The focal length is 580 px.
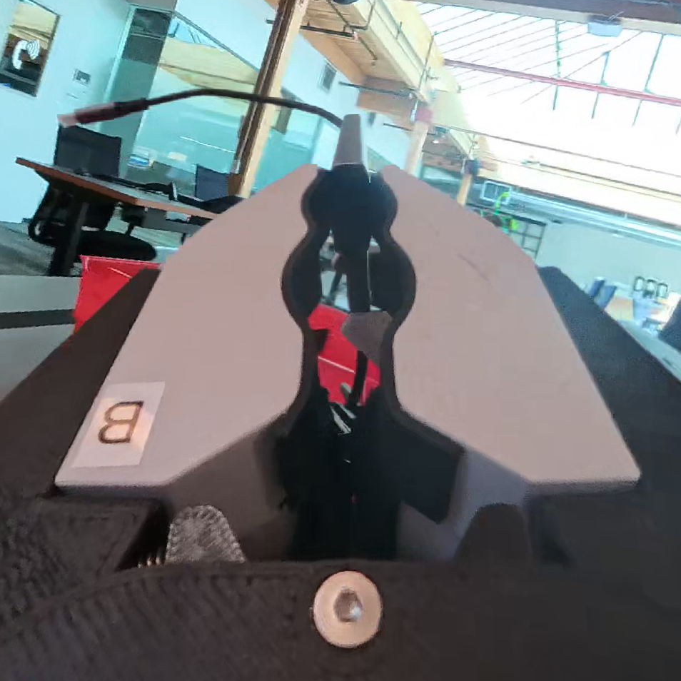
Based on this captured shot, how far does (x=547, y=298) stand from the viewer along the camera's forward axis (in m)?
0.088

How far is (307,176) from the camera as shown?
115 millimetres

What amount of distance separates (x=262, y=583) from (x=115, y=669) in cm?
1.3

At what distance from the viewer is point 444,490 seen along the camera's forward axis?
75 millimetres

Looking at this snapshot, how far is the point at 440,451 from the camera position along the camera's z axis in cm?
7.2

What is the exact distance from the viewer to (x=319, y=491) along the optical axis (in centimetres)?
13.6

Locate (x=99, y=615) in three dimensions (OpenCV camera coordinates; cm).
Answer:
(-2.0, 2.2, 5.6)

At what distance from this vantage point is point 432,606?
5.6 cm

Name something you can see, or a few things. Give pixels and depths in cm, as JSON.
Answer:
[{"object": "hub", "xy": [349, 144], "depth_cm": 12.9}]

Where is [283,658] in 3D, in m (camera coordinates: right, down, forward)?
(-0.004, 0.024, 0.054)

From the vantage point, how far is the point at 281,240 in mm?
100

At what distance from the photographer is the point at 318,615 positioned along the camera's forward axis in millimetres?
56
